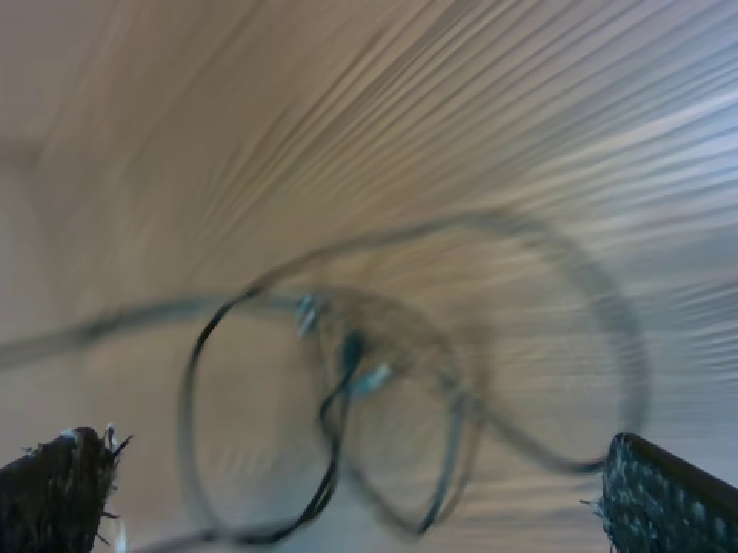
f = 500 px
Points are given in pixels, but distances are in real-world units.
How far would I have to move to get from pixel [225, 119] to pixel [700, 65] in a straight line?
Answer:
14.6 inches
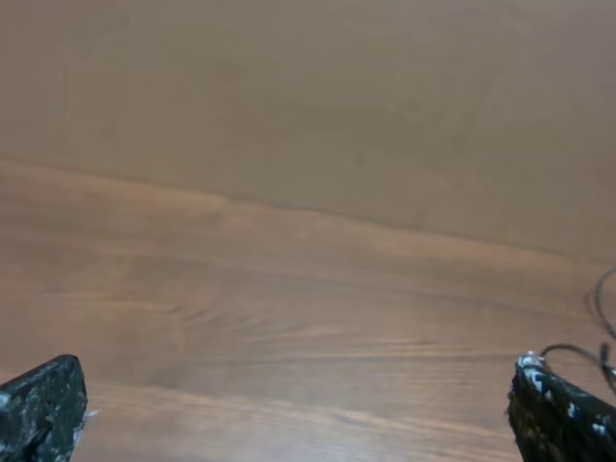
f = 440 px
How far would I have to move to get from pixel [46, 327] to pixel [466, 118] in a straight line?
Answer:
26.2 inches
